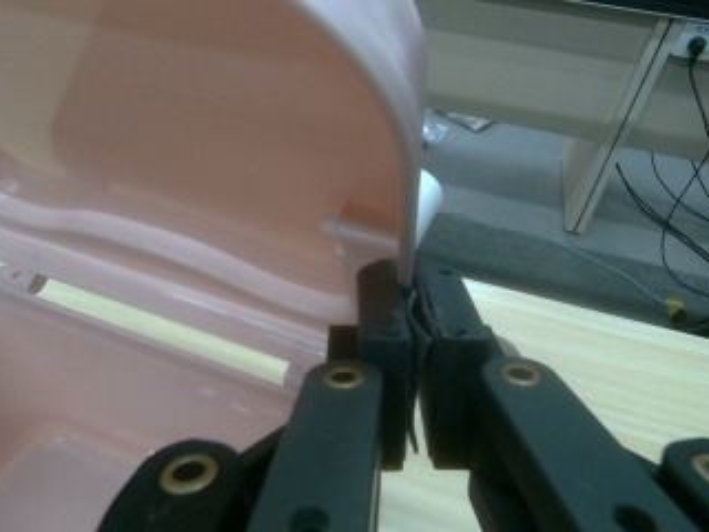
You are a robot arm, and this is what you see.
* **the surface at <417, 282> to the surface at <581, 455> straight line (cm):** 4.8
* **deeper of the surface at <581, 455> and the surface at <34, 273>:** surface at <34, 273>
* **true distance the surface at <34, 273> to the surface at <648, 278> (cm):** 156.5
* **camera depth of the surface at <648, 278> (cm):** 140.9
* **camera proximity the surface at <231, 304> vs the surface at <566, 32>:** surface at <231, 304>
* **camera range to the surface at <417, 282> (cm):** 9.6
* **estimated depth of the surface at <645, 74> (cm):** 121.4
